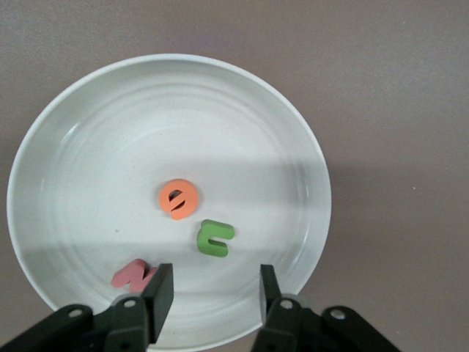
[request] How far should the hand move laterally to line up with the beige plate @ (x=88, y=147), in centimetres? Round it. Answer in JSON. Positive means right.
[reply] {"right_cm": -8}
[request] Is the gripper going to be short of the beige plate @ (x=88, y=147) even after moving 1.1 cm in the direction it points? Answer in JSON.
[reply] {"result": true}
